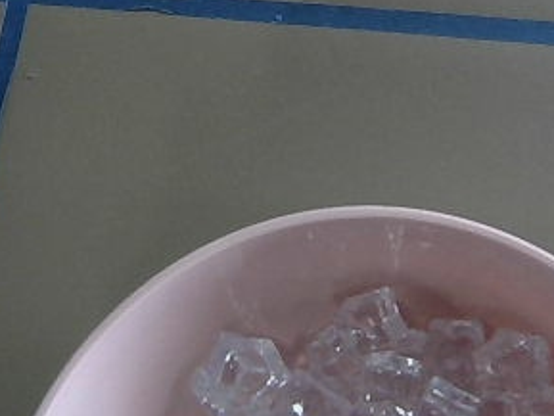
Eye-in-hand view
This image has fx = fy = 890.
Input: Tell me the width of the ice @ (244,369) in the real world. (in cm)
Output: 3.0 cm, roughly.
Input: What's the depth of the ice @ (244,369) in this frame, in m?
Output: Approximately 0.297 m.
